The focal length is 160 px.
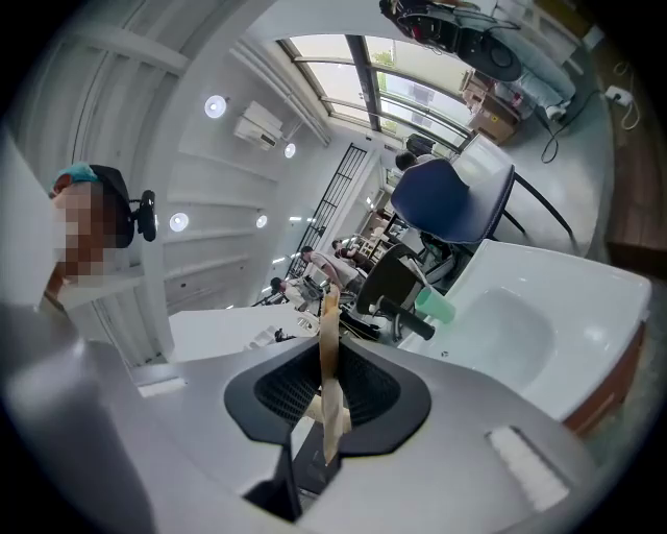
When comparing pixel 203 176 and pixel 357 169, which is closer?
pixel 203 176

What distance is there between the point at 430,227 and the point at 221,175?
521.7 centimetres

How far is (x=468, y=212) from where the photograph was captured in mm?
616

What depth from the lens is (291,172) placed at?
17.645ft

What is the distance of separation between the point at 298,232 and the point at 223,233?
2.885 meters

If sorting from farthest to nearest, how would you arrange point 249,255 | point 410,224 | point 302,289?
point 249,255, point 302,289, point 410,224

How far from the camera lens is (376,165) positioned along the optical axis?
549.0 cm

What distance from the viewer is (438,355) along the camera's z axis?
0.307 m

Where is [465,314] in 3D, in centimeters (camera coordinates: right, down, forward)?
(30.6, 12.4, 29.7)

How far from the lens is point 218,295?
5696mm

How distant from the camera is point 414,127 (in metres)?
3.019

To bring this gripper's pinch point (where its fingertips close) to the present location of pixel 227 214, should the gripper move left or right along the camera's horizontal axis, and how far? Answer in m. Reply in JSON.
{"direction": "left", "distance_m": 3.539}

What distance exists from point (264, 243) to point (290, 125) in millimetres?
4442

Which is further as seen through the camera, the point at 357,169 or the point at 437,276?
the point at 357,169

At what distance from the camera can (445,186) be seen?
0.741 meters

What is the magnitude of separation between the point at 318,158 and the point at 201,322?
671.1cm

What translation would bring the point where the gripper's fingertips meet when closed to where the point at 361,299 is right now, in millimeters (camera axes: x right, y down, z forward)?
(156, 163, 763)

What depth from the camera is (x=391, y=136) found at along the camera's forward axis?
12.959 feet

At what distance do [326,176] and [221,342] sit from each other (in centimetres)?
630.3

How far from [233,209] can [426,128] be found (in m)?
6.082

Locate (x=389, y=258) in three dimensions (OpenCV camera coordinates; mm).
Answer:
(296, -19, 831)

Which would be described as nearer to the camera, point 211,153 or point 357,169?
point 211,153

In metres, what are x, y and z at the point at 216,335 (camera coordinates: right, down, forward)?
(-2.587, 1.610, 2.786)

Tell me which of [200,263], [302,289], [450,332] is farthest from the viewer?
[200,263]

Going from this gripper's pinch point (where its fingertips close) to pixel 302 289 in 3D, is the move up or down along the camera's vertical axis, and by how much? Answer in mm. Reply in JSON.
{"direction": "down", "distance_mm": 340}

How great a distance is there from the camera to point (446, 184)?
736 millimetres

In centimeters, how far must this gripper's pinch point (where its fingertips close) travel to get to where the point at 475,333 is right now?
33.8
